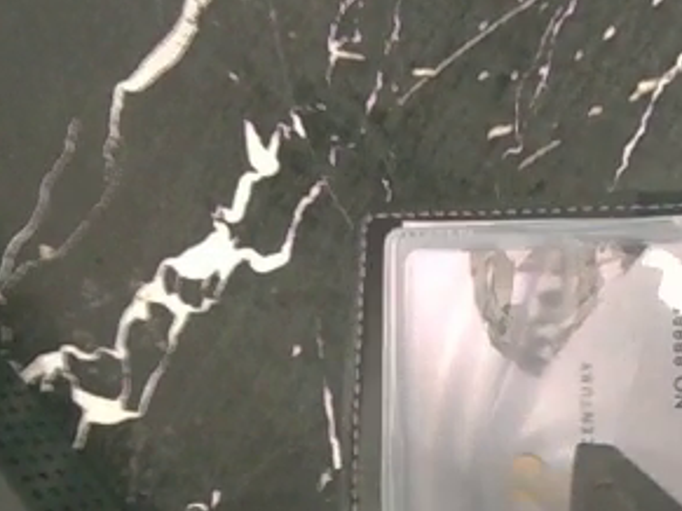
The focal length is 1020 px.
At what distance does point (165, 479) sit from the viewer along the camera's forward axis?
0.770 feet

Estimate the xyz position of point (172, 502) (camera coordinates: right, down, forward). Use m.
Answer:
(-0.038, 0.056, 0.233)

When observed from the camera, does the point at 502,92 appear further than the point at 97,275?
No

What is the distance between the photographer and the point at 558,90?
196 mm

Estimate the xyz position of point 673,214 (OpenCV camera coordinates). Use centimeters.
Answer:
(6.1, -0.8, 18.3)

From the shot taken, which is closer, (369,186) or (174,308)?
(369,186)

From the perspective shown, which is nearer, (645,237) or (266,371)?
(645,237)

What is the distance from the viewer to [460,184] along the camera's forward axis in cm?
20.5

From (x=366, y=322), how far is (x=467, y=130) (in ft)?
0.146

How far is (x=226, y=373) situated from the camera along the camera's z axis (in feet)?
0.751

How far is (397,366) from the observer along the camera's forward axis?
0.616ft

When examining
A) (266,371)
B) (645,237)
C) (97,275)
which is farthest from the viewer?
(97,275)

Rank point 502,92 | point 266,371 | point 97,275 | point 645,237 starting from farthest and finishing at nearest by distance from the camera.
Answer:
1. point 97,275
2. point 266,371
3. point 502,92
4. point 645,237

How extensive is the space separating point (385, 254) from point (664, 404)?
0.193 feet

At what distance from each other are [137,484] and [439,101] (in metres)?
0.112

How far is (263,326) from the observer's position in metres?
0.225

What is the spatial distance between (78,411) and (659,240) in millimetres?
145

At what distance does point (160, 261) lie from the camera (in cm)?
24.1

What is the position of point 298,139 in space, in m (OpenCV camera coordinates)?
(-0.008, -0.025, 0.225)

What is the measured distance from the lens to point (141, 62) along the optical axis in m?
0.248

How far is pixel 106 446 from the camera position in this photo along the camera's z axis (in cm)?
24.4

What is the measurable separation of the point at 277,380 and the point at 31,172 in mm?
88

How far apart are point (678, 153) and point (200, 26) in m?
0.114
